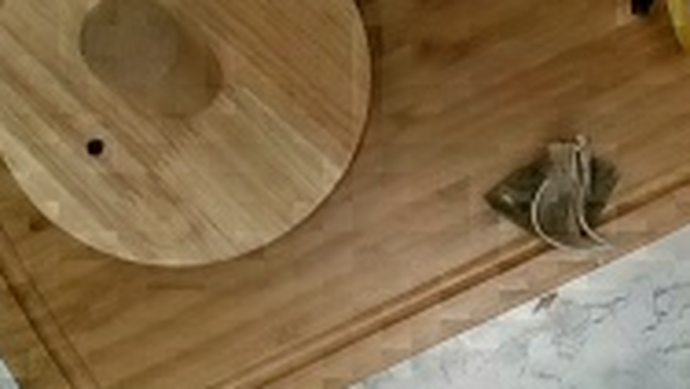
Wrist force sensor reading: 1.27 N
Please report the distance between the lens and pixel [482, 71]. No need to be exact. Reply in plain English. Its depth is about 45 cm.
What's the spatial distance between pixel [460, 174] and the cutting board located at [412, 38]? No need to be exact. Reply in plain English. Just about 6 cm.
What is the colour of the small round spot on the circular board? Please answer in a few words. Black.
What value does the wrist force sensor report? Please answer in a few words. 1.27 N
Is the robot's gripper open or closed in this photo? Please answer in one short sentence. The state of the gripper cannot be determined, as its fingers are not clearly visible in the photo.
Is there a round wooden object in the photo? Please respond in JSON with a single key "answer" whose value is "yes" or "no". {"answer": "yes"}
